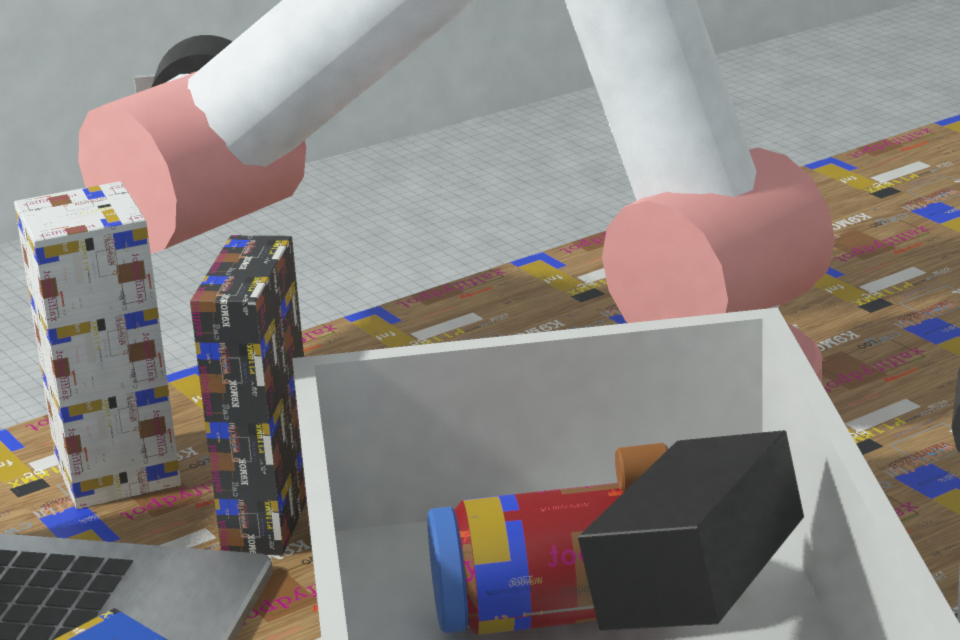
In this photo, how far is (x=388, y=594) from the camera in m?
1.308

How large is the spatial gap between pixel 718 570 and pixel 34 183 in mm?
2834

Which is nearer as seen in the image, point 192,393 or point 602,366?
point 602,366

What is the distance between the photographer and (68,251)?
1351mm

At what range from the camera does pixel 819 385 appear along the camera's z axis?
4.154 ft

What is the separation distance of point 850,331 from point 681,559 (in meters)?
0.540

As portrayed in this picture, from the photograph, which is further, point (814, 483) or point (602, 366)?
point (602, 366)

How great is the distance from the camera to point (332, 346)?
5.304ft

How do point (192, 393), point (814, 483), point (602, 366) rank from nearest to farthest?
point (814, 483) → point (602, 366) → point (192, 393)

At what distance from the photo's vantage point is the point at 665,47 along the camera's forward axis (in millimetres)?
1405

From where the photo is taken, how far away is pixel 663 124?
1412 mm

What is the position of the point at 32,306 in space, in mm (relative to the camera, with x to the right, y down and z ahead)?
(-289, -9, 1423)

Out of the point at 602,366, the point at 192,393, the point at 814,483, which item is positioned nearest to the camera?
the point at 814,483

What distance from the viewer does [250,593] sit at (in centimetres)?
130.2

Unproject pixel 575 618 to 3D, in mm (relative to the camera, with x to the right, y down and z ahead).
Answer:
(54, 168, 1244)

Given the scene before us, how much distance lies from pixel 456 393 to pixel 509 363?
0.123 feet

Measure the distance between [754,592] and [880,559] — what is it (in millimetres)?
171

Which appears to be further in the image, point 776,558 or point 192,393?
point 192,393

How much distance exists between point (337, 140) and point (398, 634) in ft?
9.317

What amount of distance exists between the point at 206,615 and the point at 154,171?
12.54 inches

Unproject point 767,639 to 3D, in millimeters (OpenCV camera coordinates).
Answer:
(162, 180, 1245)

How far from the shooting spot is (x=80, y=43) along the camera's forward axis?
3722 millimetres

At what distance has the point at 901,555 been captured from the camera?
3.609 feet
